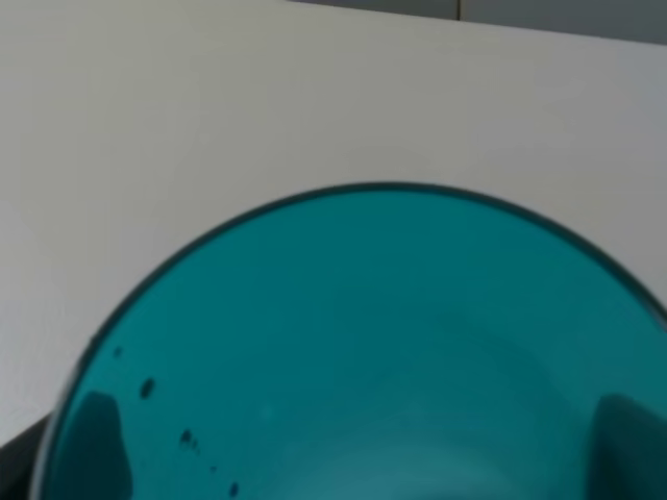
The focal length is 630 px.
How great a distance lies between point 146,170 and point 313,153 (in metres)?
0.069

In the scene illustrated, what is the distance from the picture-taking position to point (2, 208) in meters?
0.255

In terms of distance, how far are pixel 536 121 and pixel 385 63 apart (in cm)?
7.6

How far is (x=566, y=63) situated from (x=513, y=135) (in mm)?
52

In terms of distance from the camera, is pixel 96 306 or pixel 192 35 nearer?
pixel 96 306

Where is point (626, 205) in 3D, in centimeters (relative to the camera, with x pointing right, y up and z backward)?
(10.3, 1.6, -22.8)

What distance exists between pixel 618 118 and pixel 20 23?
0.301 m

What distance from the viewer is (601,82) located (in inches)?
10.66

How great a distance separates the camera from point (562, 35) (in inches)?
11.47

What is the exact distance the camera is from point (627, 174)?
0.237 m

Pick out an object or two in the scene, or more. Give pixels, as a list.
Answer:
- cup (386, 345)

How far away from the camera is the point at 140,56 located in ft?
1.025

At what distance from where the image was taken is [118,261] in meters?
0.232

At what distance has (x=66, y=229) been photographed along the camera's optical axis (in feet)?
0.804

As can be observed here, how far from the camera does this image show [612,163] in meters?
0.241

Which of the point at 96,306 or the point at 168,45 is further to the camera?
the point at 168,45

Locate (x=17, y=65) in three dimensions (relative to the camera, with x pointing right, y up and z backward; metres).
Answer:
(-0.157, 0.092, -0.317)
